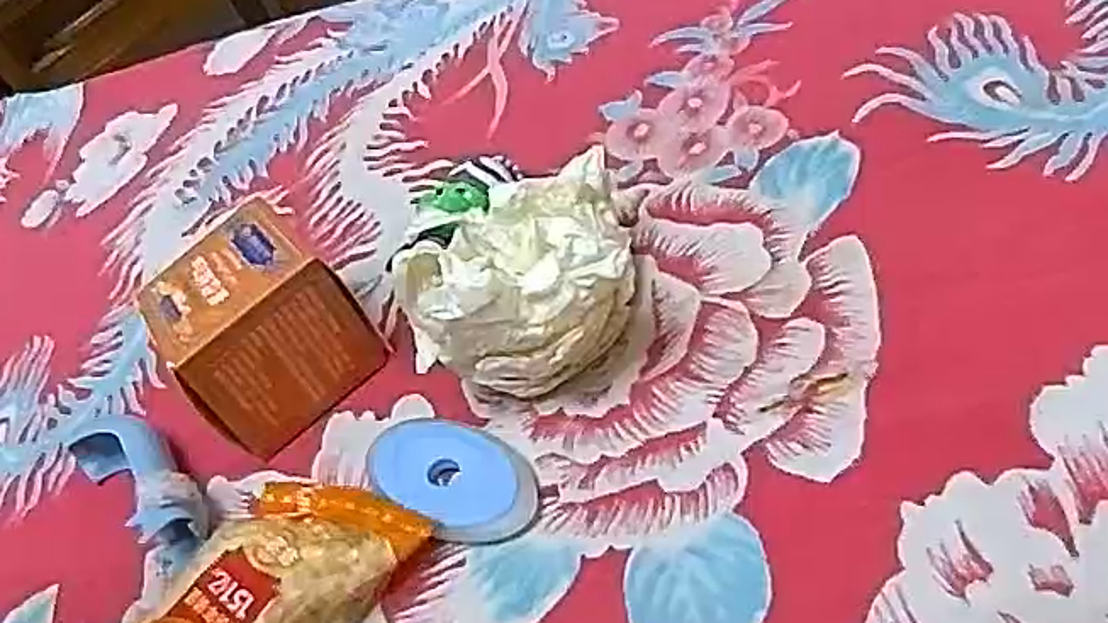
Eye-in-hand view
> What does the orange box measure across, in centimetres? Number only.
5.0
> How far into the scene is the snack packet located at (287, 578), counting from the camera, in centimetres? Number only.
22.8
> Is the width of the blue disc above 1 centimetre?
Yes.
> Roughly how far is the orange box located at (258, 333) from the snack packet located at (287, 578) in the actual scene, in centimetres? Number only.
6.9
